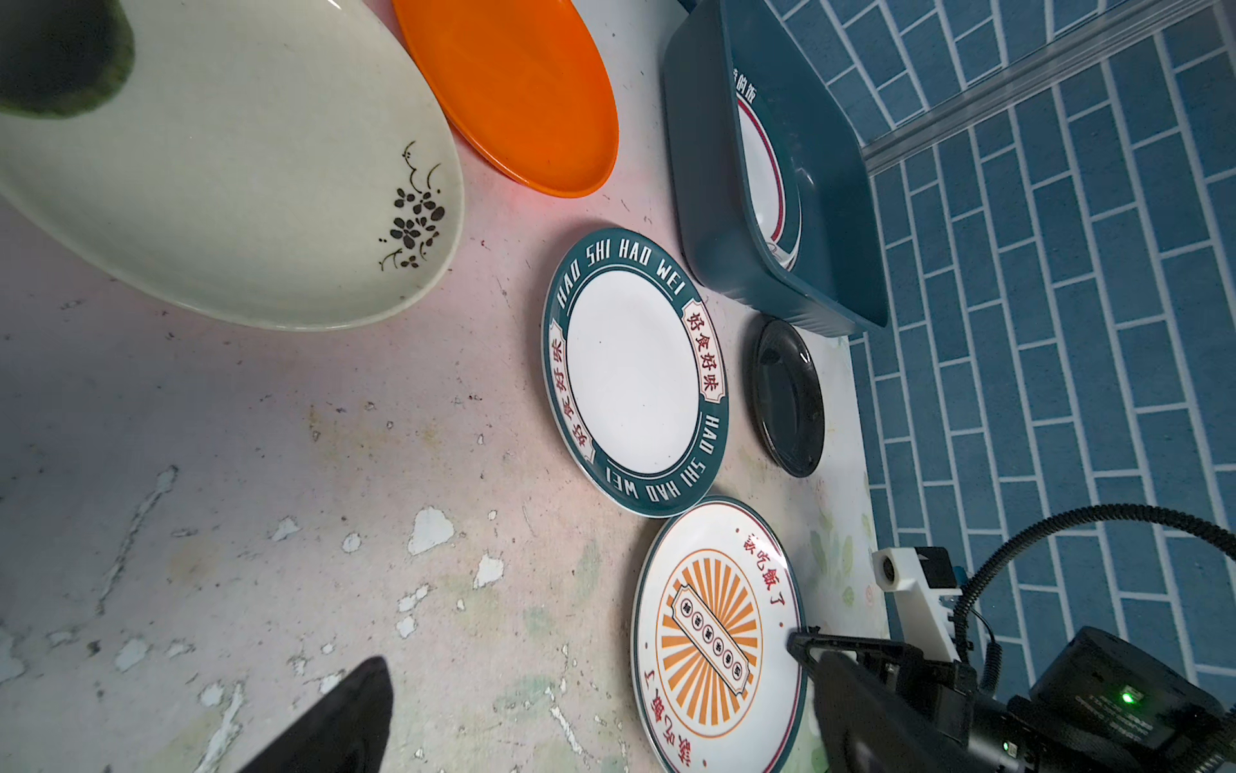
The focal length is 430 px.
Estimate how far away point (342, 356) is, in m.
0.183
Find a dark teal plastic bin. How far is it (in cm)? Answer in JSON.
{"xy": [731, 264], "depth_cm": 33.7}
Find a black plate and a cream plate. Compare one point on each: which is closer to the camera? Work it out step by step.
Black plate: pixel (787, 400), depth ~ 45.1 cm
Cream plate: pixel (246, 175), depth ~ 16.8 cm
Comparison: 16.8 < 45.1
Closer to the camera: cream plate
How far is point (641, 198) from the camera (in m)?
0.343
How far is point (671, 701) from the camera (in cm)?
27.8
